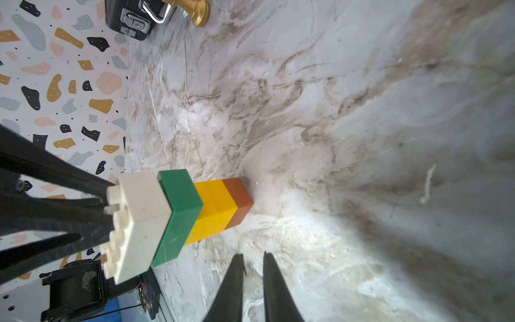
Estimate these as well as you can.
Forward gap along the gripper's axis between gripper tips and the black case at (113, 19), in inches? Leave out the unit.
12.0

Say the move that gets the fingers lined up with the black case at (113, 19). [inches] Leave out the unit. Use signs: + is right and up.
[-9.4, +5.9]

